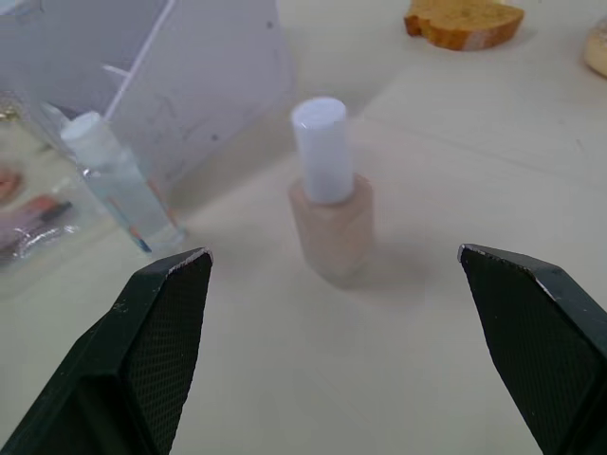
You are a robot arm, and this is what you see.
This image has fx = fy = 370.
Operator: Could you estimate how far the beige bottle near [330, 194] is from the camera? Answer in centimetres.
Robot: Approximately 17cm
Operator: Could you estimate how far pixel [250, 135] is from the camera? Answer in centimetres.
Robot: Approximately 33cm
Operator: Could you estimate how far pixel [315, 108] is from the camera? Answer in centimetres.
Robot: Approximately 16cm
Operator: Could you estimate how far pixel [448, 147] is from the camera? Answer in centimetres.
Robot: Approximately 28cm
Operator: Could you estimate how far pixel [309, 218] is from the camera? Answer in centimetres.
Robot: Approximately 19cm
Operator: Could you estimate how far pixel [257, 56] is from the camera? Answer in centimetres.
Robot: Approximately 32cm
